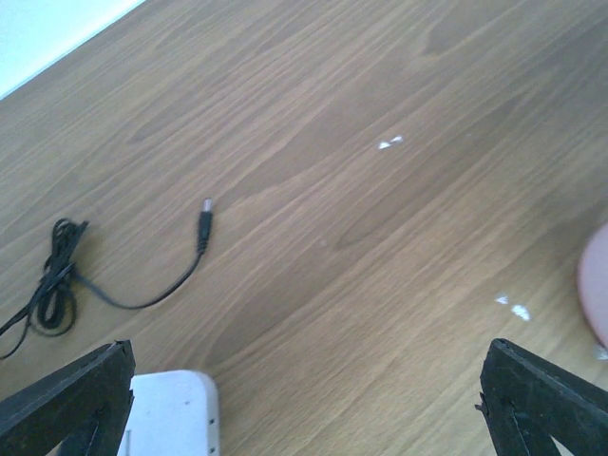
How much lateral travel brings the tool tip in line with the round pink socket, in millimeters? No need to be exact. 151 mm right.
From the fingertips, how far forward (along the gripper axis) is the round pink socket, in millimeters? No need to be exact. Approx. 95 mm.
